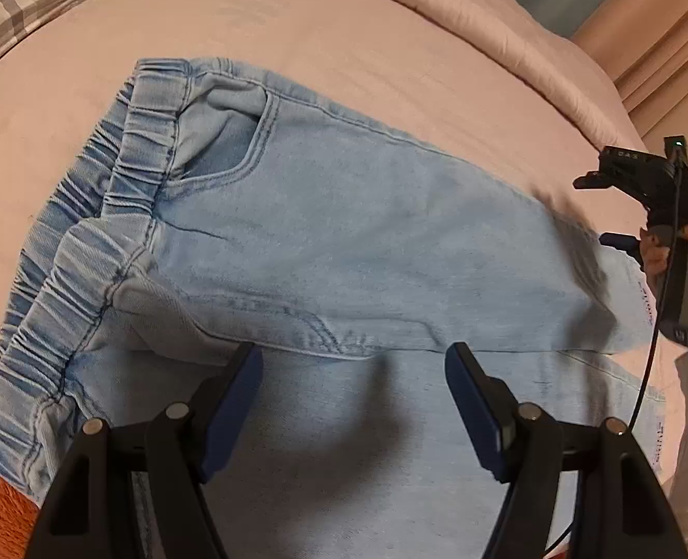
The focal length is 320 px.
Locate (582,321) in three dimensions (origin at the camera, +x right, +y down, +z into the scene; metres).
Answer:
(0.205, 0.039, 0.217)

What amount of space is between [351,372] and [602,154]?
27.2 cm

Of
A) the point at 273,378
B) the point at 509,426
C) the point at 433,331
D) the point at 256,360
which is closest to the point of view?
the point at 509,426

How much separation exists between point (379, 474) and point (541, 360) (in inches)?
5.89

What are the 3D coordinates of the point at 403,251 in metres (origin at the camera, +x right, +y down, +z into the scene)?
(0.034, -0.016, 0.181)

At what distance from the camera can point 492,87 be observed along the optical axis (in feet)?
1.213

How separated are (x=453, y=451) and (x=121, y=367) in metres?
0.174

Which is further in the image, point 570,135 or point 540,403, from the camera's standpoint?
point 570,135

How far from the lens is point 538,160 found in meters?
0.325

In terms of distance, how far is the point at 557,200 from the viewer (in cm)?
30.5

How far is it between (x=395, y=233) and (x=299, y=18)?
293 millimetres

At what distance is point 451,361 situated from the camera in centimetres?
10.9

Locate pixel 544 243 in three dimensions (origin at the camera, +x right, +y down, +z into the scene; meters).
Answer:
(0.186, -0.032, 0.253)

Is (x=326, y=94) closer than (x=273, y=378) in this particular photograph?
No

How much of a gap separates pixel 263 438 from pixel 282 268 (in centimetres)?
8.2

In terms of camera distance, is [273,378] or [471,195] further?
[471,195]

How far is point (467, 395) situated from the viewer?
0.297ft

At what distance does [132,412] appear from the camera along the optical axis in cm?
10.9

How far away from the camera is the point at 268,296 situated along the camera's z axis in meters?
0.147

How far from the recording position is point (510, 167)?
285 millimetres

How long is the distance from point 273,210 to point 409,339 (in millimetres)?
100

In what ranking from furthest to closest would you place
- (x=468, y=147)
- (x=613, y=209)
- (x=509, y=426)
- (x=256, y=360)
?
(x=613, y=209) → (x=468, y=147) → (x=256, y=360) → (x=509, y=426)

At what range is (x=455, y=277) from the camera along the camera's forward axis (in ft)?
0.609
